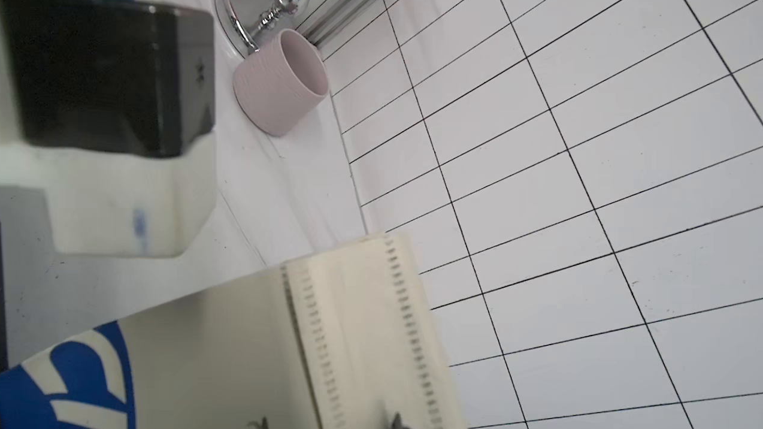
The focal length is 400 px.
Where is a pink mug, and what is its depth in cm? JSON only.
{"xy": [280, 78], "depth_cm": 47.5}
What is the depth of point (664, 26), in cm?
46.1
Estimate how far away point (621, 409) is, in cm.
44.8
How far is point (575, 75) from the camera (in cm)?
51.1
